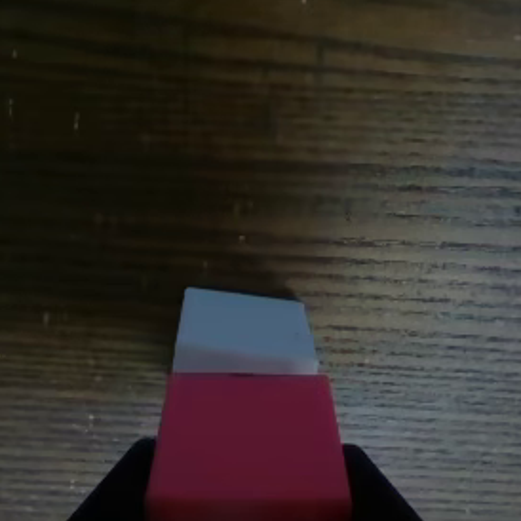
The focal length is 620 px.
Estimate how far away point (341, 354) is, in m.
0.139
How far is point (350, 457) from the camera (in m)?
0.089
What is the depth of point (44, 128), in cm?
12.2
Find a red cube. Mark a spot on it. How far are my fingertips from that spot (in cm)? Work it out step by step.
Where the fingertips would meet: at (241, 480), depth: about 9.6 cm
Red cube: at (246, 487), depth: about 7.8 cm
Forward = object depth - fingertip depth = 7.8 - 9.6 = -1.8 cm
Right of the fingertips: about 0.1 cm
Down from the fingertips: about -0.6 cm
Straight-line distance = sqrt(forward^2 + right^2 + down^2) = sqrt((-1.8)^2 + 0.1^2 + (-0.6)^2) = 1.9 cm
